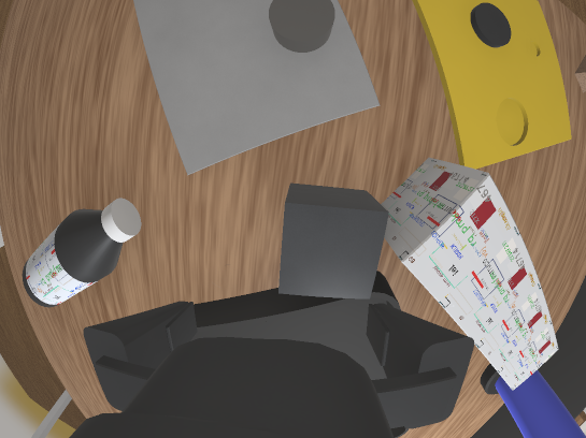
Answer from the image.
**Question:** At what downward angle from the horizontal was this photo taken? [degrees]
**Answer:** 72 degrees

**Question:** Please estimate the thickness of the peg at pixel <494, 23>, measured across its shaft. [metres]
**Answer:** 0.04 metres

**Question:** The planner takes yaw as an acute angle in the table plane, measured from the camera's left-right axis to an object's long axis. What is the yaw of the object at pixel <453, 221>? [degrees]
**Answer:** 44 degrees

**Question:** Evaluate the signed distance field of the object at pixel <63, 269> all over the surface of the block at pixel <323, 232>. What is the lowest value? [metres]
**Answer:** 0.11 metres

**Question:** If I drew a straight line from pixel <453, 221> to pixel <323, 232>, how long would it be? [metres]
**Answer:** 0.07 metres

